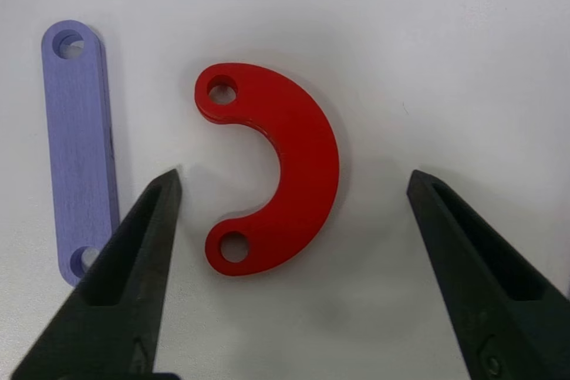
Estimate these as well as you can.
Let me know the length of the purple strip. I need it in centimeters.
Answer:
7.4 cm.
How wide should I open the fingers to get around the purple strip, in centimeters?
Answer:
My estimate is 1.9 cm.
